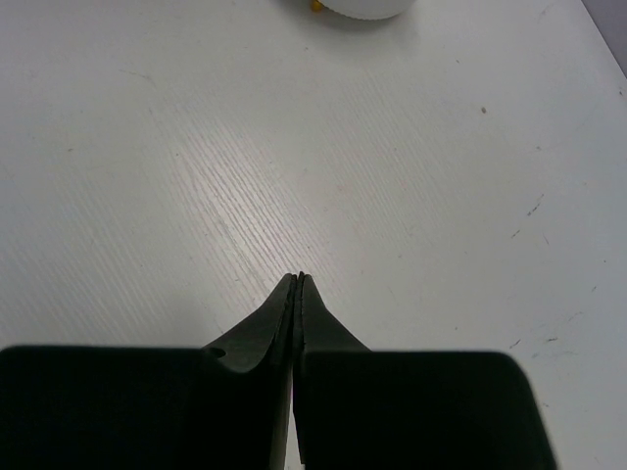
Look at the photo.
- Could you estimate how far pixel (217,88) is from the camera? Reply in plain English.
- Maybe 30.6cm.
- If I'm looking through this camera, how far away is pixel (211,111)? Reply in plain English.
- Looks like 30.2cm.
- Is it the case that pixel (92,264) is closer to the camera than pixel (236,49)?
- yes
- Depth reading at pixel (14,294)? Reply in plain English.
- That's 24.7cm.
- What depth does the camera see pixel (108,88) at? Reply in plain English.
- About 28.2cm from the camera.
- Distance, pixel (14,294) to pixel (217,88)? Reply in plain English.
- It comes to 20.5cm.
